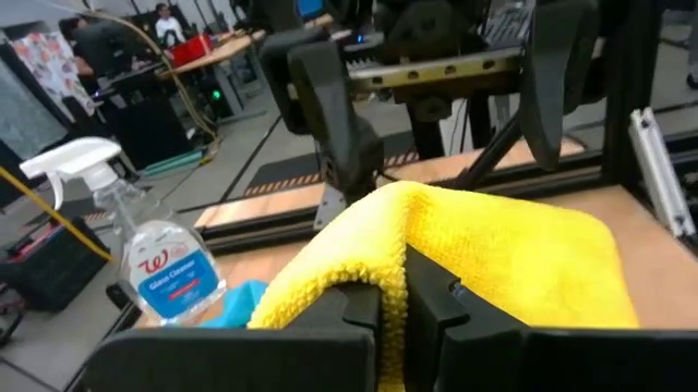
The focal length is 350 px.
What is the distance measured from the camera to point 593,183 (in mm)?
480

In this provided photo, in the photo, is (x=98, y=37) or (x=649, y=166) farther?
(x=98, y=37)

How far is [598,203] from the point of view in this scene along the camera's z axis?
1.507 ft

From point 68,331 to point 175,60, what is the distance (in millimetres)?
3043

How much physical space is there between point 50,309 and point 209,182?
148.4 centimetres

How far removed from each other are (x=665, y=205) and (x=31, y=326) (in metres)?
3.062

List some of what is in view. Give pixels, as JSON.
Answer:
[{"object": "yellow towel", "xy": [406, 235]}]

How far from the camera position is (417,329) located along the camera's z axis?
0.243ft

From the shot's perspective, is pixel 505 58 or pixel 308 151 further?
pixel 308 151

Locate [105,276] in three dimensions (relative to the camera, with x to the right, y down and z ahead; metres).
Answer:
(-1.715, 0.533, 2.434)

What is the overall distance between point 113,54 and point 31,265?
8.445 feet

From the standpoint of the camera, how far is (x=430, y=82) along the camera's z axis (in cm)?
21.5

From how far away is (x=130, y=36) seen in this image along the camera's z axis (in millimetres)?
3801

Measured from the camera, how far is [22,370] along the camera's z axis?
72.92 inches

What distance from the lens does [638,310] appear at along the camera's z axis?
1.093 feet

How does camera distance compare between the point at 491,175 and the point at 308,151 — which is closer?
the point at 491,175

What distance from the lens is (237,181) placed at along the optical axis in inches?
121.25

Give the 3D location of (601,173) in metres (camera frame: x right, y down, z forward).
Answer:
(0.341, -0.035, 0.479)
